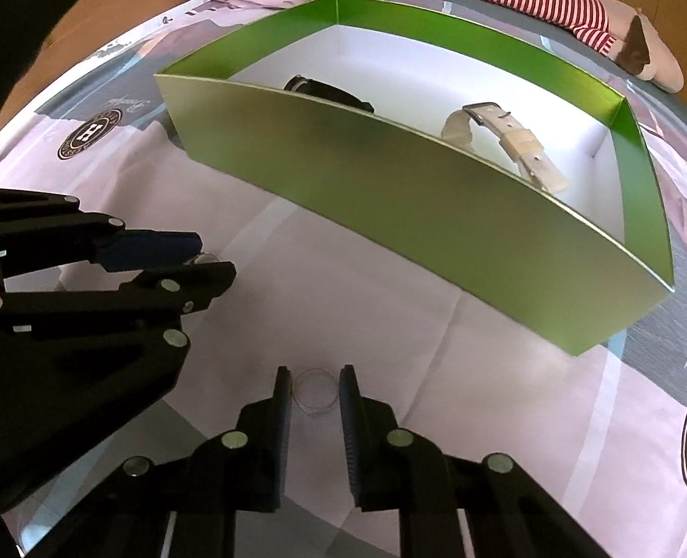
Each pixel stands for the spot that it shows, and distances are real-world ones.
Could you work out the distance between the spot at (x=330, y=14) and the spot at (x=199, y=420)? 32.6 cm.
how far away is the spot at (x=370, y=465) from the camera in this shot 7.0 cm.
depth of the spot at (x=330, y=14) 23.0 cm.
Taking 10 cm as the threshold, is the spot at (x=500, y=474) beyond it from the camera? No.
